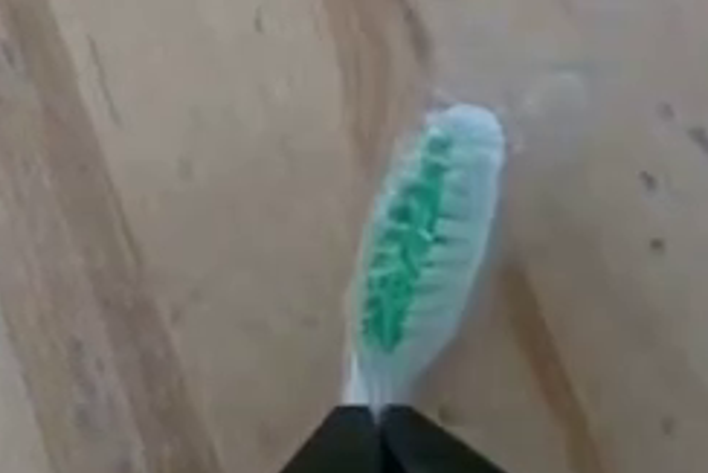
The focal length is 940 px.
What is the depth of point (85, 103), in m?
0.14
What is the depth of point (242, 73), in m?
0.13
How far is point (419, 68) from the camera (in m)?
0.12
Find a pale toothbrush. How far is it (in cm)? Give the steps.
Position in the image: (433, 207)
Edges: (363, 238), (476, 275)
Span in pixels = √((476 - 363)² + (275 - 238)²) = 119 px
Real span ≈ 1.5 cm
Distance = focal length × real span / span in pixels = 940 × 1.5 / 119 = 11.8 cm
